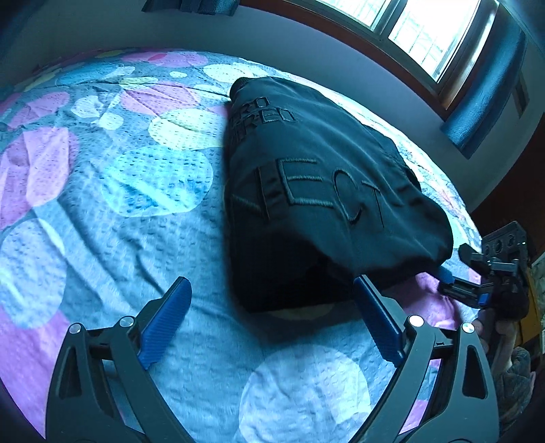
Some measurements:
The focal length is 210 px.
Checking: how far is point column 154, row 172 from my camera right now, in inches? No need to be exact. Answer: 6 in
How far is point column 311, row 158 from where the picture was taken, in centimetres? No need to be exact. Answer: 14 cm
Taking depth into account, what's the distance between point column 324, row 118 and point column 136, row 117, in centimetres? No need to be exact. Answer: 23 cm
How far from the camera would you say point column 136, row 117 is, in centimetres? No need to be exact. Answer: 20 cm
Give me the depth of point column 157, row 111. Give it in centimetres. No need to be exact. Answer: 22 cm
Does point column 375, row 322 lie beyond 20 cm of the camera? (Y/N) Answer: N
